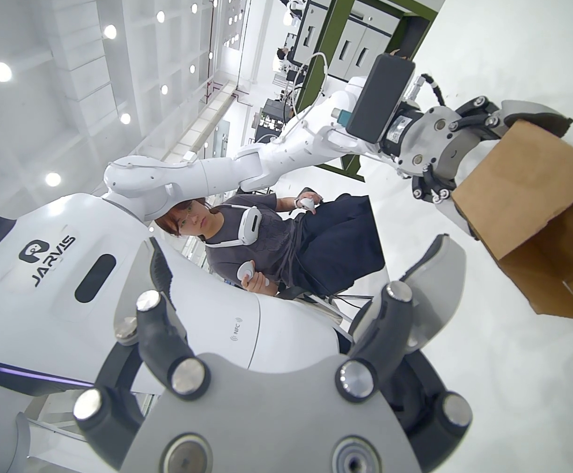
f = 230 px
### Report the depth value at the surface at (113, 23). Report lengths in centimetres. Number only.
333.0

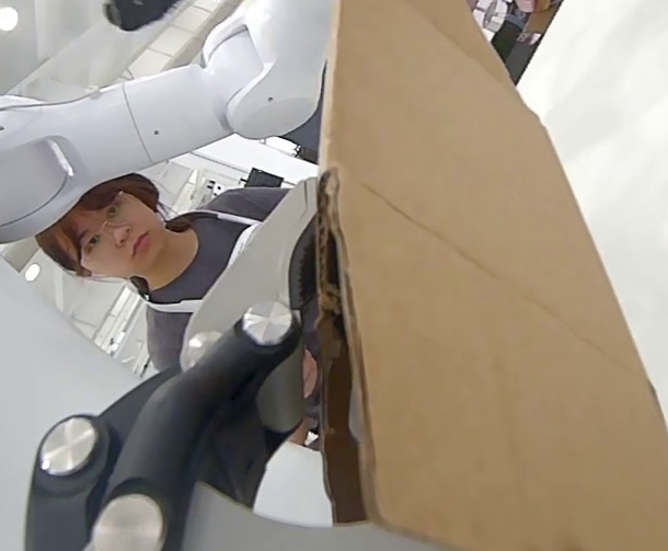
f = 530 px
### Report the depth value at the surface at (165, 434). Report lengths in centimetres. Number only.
7.4

